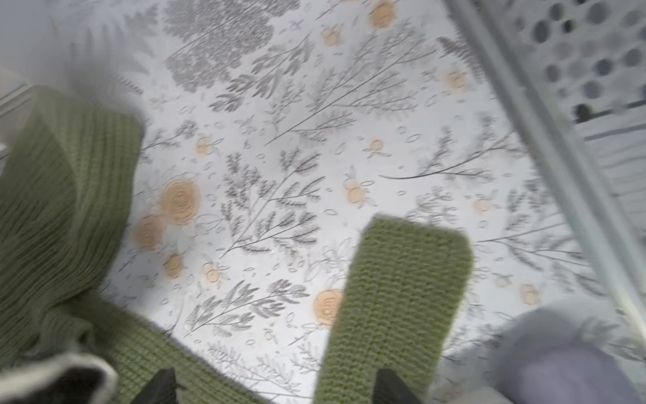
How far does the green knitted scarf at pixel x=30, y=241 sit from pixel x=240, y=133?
~9.3 inches.

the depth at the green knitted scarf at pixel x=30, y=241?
~10.3 inches.

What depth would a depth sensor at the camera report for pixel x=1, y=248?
~10.4 inches.

